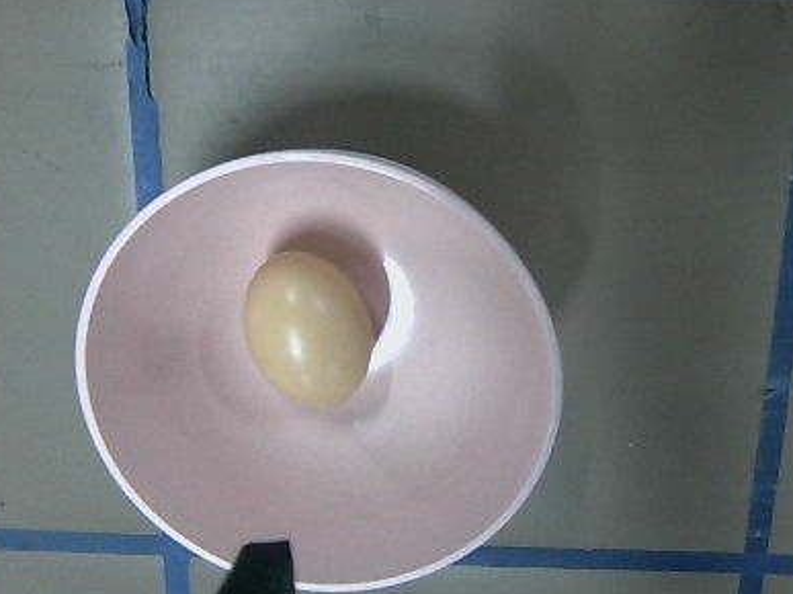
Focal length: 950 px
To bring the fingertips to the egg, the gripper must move 0.080 m left, 0.002 m up and 0.162 m forward.
